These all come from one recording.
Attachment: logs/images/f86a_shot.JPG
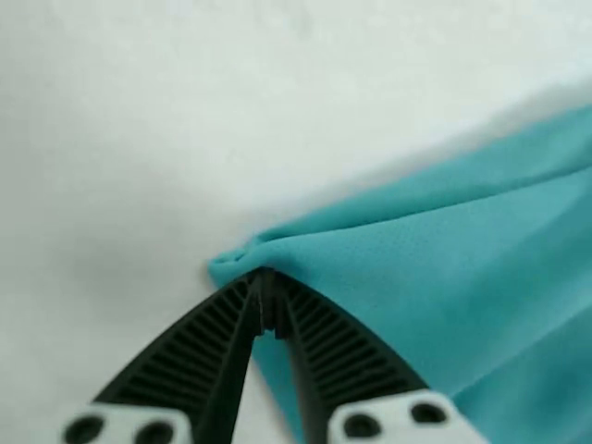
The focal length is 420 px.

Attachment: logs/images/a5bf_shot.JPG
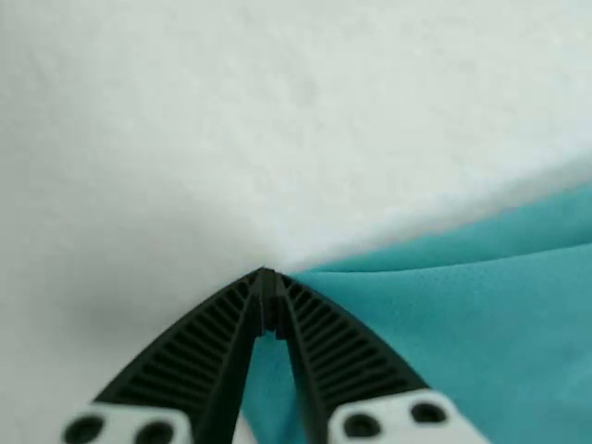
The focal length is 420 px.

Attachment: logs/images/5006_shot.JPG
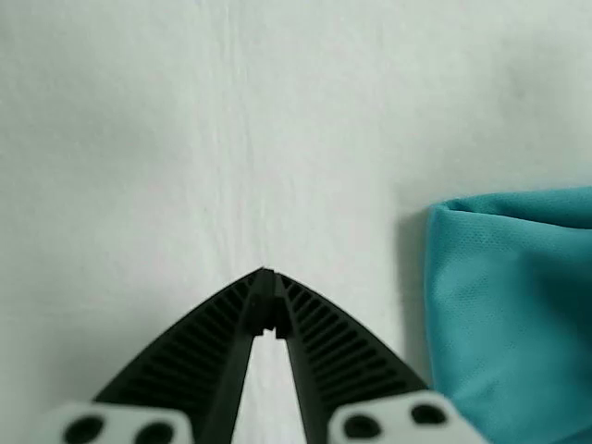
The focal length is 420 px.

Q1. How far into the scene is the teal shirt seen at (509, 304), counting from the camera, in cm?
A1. 21.3

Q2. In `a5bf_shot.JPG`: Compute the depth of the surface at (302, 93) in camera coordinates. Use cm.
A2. 11.7

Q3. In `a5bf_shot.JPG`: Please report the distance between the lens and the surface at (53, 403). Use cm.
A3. 15.5

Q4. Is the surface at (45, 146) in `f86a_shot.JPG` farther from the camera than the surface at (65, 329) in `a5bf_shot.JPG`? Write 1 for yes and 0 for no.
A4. 0

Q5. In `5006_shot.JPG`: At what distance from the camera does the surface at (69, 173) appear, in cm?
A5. 19.7

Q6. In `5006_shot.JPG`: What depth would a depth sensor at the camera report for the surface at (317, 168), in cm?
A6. 19.6

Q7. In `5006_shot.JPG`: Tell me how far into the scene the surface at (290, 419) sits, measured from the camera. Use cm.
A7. 22.5

